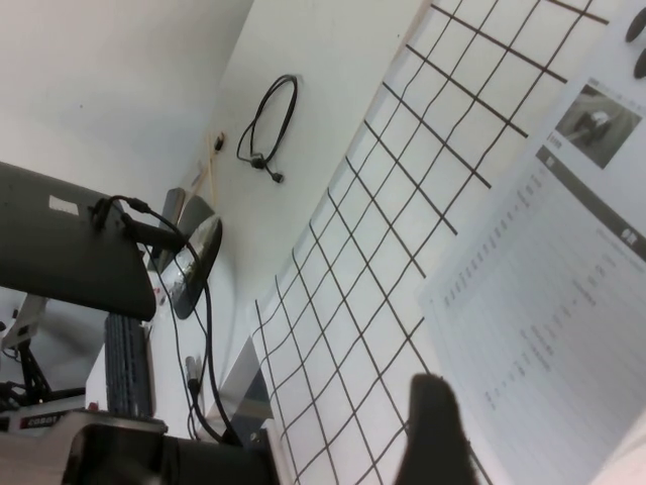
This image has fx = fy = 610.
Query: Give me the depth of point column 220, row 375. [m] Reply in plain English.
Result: It's 0.713 m away.
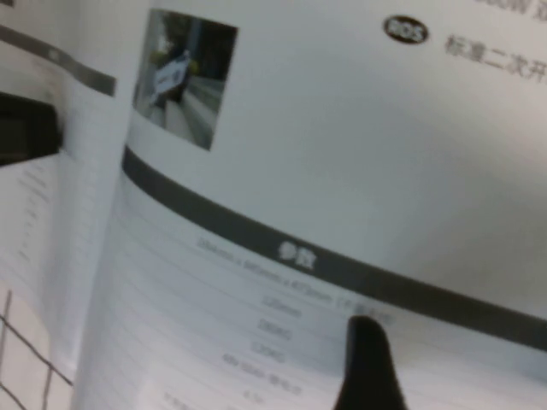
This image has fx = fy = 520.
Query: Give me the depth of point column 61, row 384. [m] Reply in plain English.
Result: It's 0.269 m away.
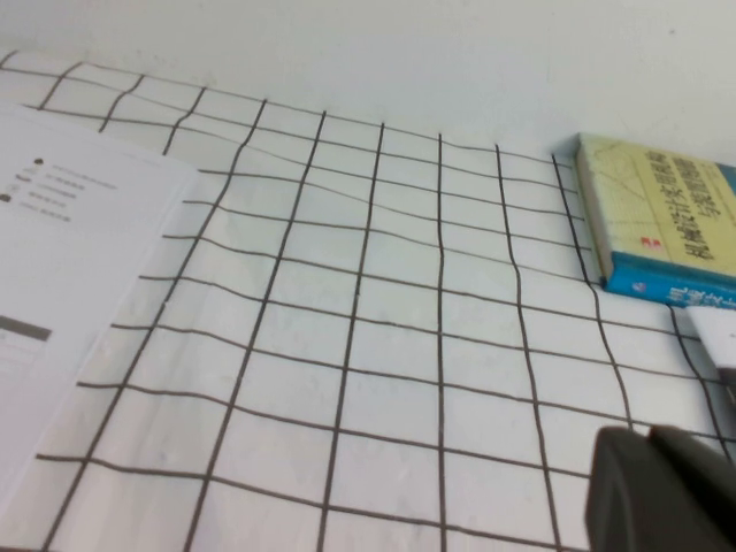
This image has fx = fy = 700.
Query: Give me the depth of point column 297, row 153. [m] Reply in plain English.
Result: It's 0.509 m away.
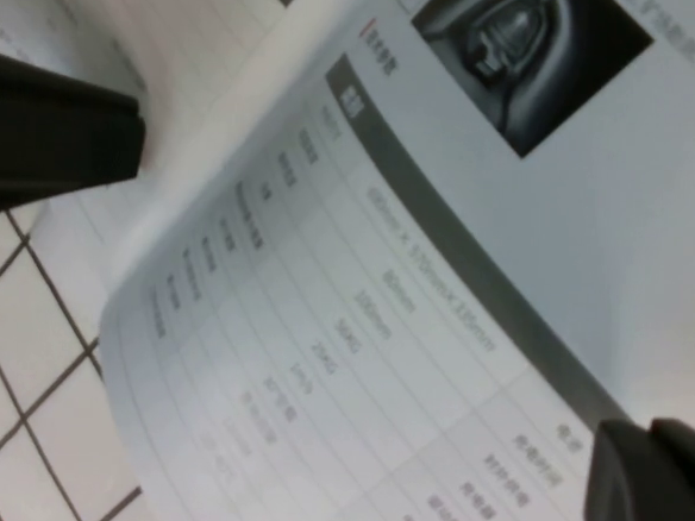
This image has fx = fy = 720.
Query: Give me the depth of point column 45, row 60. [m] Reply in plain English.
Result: It's 0.249 m away.
